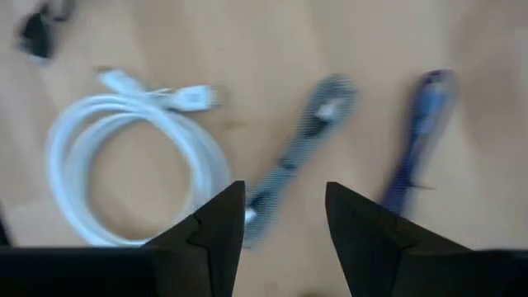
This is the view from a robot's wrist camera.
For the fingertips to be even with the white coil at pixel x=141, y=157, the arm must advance 11.9 centimeters.
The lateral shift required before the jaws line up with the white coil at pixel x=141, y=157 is 11.6 centimeters to the left.
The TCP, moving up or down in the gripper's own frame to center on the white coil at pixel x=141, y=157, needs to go 3.4 centimeters down.
